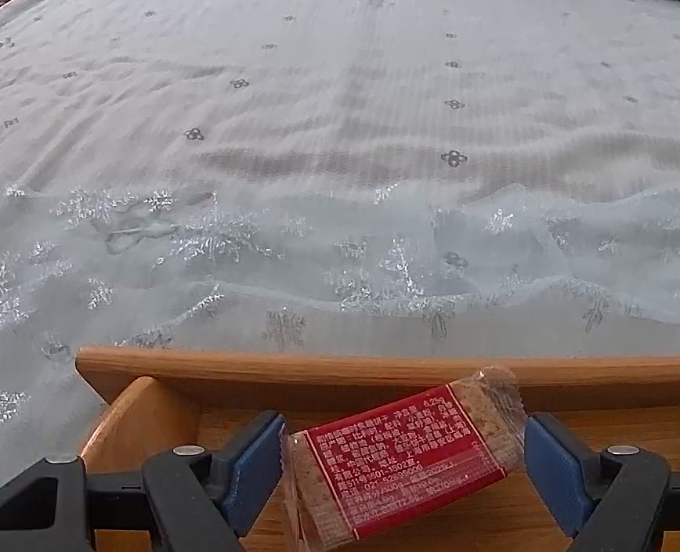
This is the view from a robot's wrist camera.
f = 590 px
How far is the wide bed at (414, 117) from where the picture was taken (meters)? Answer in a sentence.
The depth of the wide bed at (414, 117) is 0.362m.
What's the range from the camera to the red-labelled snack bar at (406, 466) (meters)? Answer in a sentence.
The camera is separated from the red-labelled snack bar at (406, 466) by 0.147m.
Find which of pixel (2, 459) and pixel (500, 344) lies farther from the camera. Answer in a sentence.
Of the pair pixel (2, 459) and pixel (500, 344), the one farther out is pixel (500, 344).
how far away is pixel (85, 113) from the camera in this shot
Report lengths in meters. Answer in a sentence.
Pixel (85, 113) has a depth from the camera of 0.370m.
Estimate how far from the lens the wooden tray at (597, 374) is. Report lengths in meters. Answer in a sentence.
The estimated depth of the wooden tray at (597, 374) from the camera is 0.185m.
